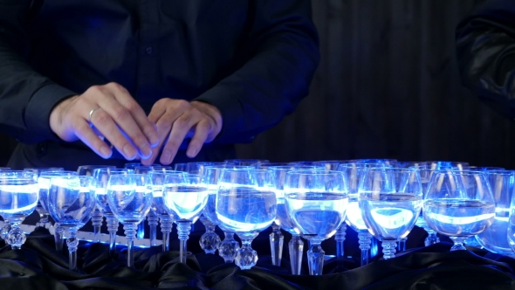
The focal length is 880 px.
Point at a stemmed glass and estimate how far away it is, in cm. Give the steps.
Pixel: (285, 220)
Edge pixels: (283, 165), (292, 273)
Span in pixels = √((292 - 283)² + (273 - 165)²) = 108 px
Actual span ≈ 15.9 cm
Distance = focal length · actual span / span in pixels = 880 · 15.9 / 108 = 129.6 cm
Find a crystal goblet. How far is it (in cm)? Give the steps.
Pixel: (316, 208)
Edge pixels: (315, 170), (318, 274)
Span in pixels = √((318 - 315)² + (274 - 170)²) = 104 px
Actual span ≈ 14.0 cm
Distance = focal length · actual span / span in pixels = 880 · 14.0 / 104 = 118.5 cm
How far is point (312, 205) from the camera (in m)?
1.19
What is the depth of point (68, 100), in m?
1.74
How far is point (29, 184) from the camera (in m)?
1.29
